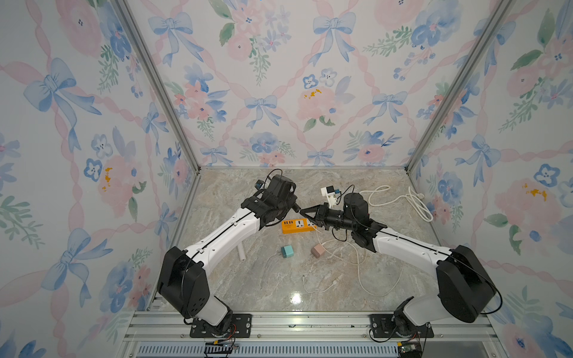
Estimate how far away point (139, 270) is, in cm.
80.5
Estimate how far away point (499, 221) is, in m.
0.73
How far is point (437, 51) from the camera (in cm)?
82.0
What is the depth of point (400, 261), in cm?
89.9
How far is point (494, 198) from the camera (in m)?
0.75
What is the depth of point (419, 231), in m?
0.99
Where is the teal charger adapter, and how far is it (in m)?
(287, 251), 0.904 m
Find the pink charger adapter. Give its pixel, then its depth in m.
(317, 251), 0.906 m
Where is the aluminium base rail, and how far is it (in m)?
(352, 328), 0.767 m
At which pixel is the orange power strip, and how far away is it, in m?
(299, 225), 0.973 m
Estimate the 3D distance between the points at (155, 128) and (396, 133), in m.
1.09
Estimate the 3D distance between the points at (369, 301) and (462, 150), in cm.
70.2
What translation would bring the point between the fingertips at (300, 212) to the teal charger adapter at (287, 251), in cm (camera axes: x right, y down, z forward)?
-4.9, 16.8, 11.3
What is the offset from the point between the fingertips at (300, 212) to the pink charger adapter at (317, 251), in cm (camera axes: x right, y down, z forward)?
7.1, 17.0, 11.5
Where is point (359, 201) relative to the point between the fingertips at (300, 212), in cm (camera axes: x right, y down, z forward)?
16.3, -4.6, -14.5
